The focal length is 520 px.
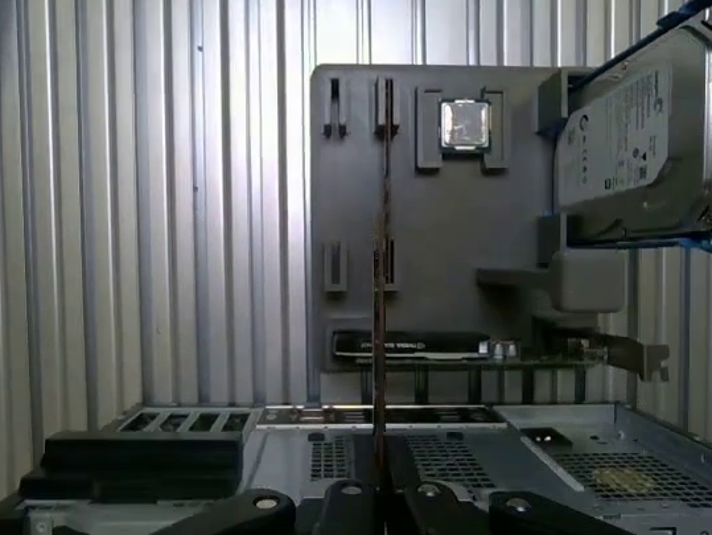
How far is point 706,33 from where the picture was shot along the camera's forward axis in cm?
23.7

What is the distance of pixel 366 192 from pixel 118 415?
0.775ft

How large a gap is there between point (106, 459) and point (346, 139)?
246mm

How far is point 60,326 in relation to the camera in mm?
358

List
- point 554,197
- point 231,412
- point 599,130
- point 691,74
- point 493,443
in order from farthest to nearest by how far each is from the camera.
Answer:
point 554,197 → point 231,412 → point 599,130 → point 493,443 → point 691,74

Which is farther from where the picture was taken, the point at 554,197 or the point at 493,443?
the point at 554,197

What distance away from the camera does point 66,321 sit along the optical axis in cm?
35.9

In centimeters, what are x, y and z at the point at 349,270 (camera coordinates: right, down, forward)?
(-0.5, 0.2, 36.4)

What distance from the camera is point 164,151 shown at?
1.194 feet

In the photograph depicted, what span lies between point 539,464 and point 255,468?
0.471ft

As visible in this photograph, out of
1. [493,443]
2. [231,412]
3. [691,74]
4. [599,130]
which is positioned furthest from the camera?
[231,412]

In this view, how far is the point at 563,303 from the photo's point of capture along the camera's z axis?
0.783 feet

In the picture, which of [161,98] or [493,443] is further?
[161,98]

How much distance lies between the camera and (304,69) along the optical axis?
37.0cm

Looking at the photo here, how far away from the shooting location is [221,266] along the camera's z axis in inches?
14.39

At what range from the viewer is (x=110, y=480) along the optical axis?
0.22m

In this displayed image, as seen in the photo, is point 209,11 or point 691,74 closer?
point 691,74

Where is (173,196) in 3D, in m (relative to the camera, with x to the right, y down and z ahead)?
(-0.128, -0.050, 0.364)

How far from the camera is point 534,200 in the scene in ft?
1.23

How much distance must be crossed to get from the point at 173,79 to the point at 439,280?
9.16 inches

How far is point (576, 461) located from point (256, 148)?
11.29 inches

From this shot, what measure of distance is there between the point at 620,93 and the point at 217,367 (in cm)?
30.5

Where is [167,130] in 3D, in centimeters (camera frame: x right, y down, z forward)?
(-13.2, -9.6, 36.4)
